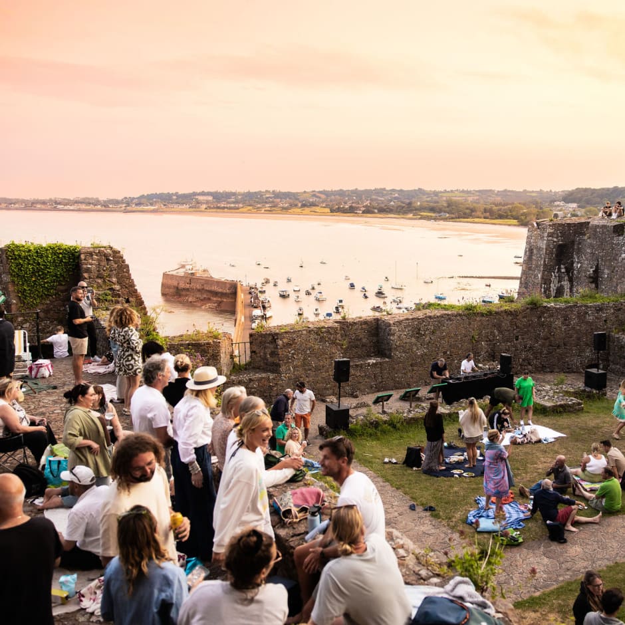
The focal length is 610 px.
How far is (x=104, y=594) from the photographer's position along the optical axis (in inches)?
124

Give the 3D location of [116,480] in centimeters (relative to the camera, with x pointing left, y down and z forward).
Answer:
(116, 99, 360)

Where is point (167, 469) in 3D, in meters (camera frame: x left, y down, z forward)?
(1.39, 1.50, 5.84)

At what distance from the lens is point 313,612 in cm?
328

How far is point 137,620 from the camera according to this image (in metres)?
3.07

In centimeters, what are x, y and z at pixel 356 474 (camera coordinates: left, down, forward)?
(-28, 106, 399)

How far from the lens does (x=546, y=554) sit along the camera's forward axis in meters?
7.40

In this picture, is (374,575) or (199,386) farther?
(199,386)

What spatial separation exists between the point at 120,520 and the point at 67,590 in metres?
1.66

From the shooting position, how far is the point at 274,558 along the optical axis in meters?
3.01

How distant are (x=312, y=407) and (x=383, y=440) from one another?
1.63 m

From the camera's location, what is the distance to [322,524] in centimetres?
417

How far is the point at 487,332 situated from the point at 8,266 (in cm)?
1167

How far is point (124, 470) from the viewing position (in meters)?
3.55

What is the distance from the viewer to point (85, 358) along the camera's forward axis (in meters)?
10.8

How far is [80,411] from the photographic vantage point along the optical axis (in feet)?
16.5

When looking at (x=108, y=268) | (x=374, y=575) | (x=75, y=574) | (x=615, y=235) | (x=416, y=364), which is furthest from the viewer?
(x=615, y=235)

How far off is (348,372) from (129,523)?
1029cm

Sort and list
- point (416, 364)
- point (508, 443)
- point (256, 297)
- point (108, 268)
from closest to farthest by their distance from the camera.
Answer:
point (508, 443), point (108, 268), point (416, 364), point (256, 297)

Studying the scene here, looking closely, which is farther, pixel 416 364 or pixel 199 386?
pixel 416 364

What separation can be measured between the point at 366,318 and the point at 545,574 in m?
9.29

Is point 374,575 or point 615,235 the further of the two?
point 615,235

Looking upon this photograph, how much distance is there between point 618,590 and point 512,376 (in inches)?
400
